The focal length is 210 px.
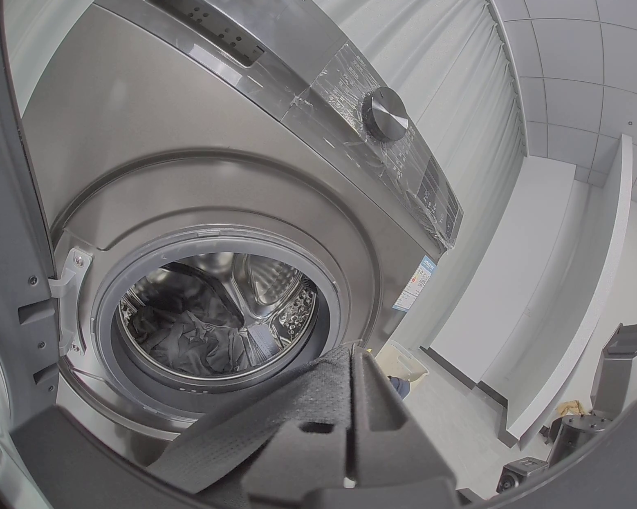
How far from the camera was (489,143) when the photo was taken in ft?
4.12

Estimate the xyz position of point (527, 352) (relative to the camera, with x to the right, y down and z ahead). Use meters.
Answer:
(2.169, 1.109, 1.497)

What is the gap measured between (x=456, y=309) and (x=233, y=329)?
240.8 cm

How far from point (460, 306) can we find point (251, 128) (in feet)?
8.64

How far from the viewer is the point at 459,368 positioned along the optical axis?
1.88 metres

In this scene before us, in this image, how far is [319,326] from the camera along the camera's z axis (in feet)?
1.11

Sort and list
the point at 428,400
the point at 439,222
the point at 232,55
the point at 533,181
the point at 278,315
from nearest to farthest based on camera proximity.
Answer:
the point at 232,55 → the point at 439,222 → the point at 278,315 → the point at 428,400 → the point at 533,181

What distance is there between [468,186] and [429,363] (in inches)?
73.32

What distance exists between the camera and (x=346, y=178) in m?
0.21

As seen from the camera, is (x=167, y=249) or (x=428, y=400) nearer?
(x=167, y=249)

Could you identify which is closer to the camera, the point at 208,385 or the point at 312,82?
the point at 312,82

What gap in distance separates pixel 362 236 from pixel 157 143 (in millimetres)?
232

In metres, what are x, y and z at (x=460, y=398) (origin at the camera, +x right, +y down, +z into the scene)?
(1.214, 1.322, 1.431)

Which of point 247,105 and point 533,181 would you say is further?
point 533,181

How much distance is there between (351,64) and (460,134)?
1.36m

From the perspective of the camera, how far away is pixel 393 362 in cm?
95.7

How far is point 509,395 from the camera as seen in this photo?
1497mm

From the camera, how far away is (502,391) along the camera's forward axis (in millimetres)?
1564

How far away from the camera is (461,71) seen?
0.83 metres

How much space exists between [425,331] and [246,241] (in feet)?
7.59

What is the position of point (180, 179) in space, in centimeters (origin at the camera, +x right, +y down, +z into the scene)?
(-11.7, -6.0, 15.6)

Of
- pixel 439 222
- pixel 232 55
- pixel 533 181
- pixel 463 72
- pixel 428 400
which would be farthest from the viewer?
pixel 533 181

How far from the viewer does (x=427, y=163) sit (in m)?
0.26
